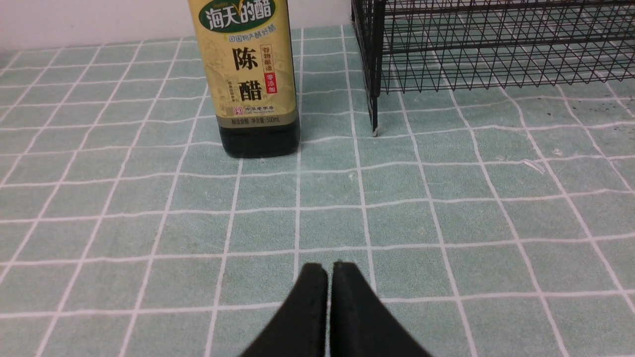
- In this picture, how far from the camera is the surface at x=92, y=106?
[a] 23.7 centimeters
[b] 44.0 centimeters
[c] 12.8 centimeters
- [b]
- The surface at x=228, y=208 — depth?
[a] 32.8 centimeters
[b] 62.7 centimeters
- [a]
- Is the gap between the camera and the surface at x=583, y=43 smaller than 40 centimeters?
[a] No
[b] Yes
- [a]
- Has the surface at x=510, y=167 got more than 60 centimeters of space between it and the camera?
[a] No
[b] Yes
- [a]
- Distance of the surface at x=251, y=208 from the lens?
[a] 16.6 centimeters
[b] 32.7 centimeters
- [b]
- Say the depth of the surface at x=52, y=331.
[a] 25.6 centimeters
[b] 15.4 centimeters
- [a]
